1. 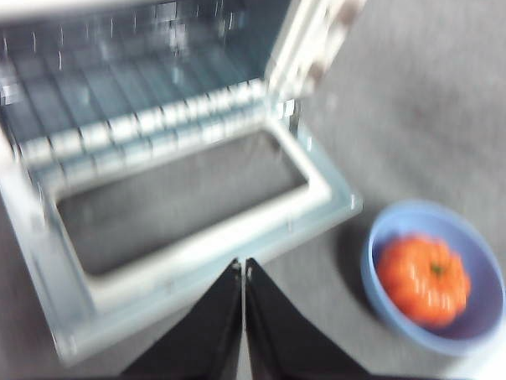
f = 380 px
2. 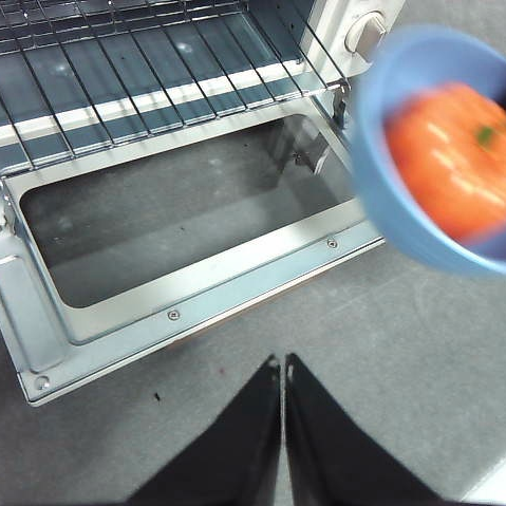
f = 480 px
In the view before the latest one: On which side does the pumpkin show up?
Right.
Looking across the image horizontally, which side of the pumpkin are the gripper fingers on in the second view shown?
Left.
